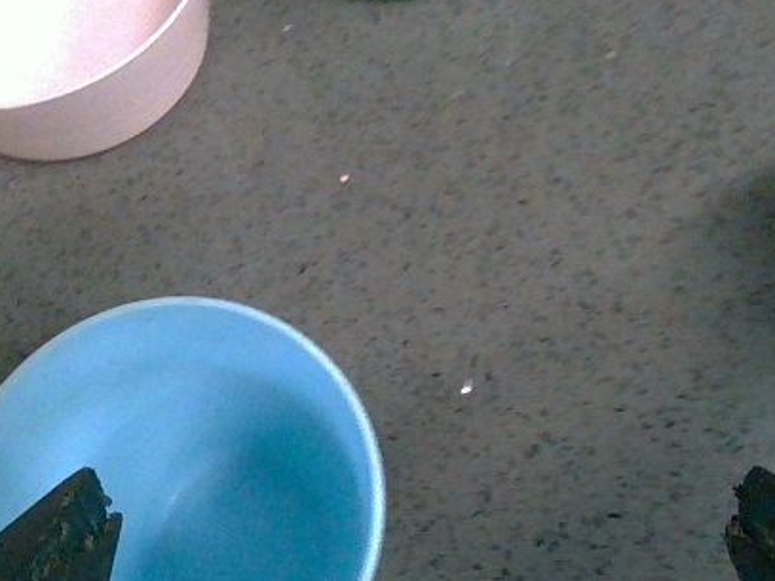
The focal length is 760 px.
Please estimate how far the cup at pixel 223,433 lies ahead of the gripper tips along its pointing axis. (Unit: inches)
3.4 in forward.
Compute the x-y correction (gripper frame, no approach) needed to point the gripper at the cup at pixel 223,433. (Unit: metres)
The gripper should go 0.040 m left and 0.060 m down.
